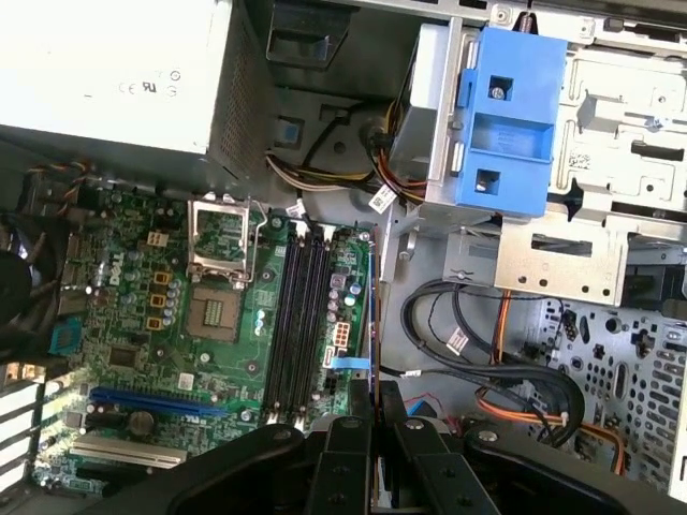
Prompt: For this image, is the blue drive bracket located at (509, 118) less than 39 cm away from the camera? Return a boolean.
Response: true

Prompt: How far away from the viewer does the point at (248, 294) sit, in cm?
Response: approx. 34.0 cm

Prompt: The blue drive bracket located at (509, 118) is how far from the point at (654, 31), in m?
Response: approx. 0.085 m

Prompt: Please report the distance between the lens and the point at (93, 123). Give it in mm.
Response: approx. 201 mm

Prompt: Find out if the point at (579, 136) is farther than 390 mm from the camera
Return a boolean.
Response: false

